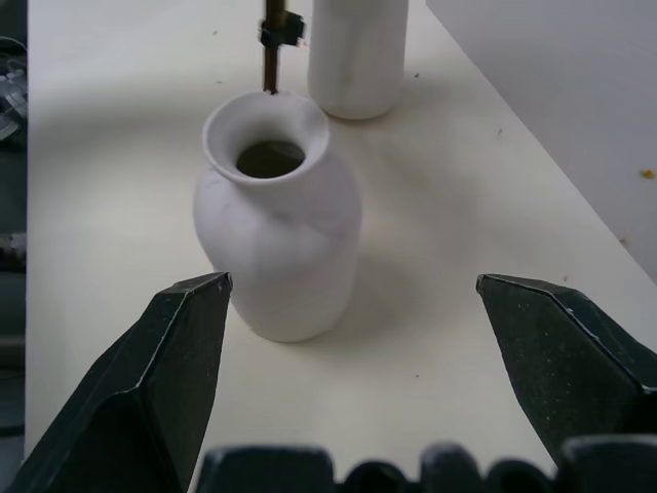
The camera is separated from the spot at (34, 217) by 11 inches.
Of the two, the spot at (292, 36) and the spot at (446, 212), the farther is the spot at (446, 212).
Measured from the camera, the spot at (35, 211) is 11 inches away.
Between the spot at (174, 463) and the spot at (36, 424), the one lying at greater depth is the spot at (36, 424).
The Euclidean distance from the spot at (292, 36) to the spot at (35, 211) measures 10 inches.
The distance from the camera to the spot at (363, 364) is 9 inches.
